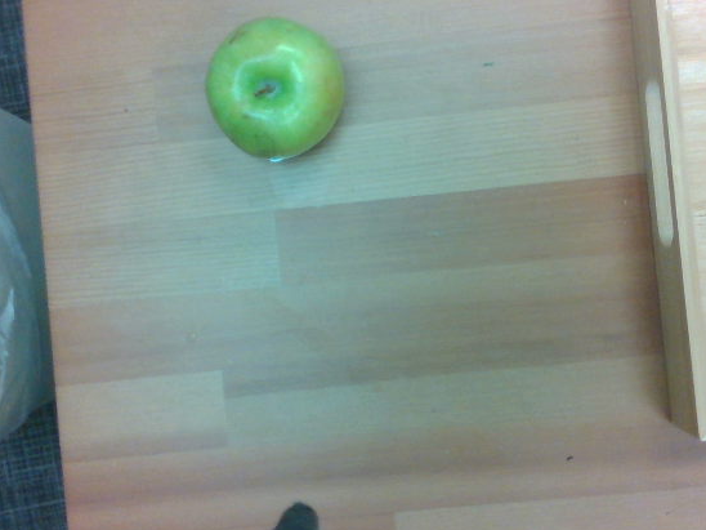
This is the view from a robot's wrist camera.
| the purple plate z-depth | not in view |
| light wood tray position in the image | (682, 196) |
